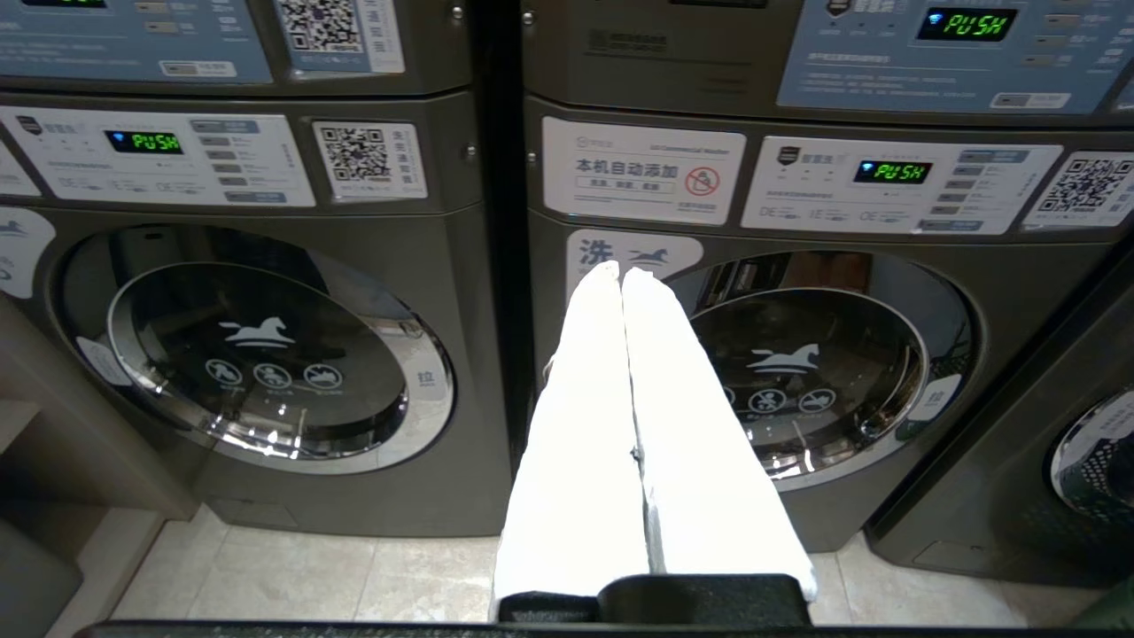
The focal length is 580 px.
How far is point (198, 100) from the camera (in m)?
0.535
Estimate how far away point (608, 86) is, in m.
0.513
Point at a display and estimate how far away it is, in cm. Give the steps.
Pixel: (128, 140)
Opposite edges: (109, 141), (179, 143)
Size in pixels = √((179 - 109)² + (143 - 141)²) = 70 px
Actual size ≈ 6.9 cm
Depth = focal length · actual size / size in pixels = 580 · 6.9 / 70 = 57.2 cm
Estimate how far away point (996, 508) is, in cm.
101.6
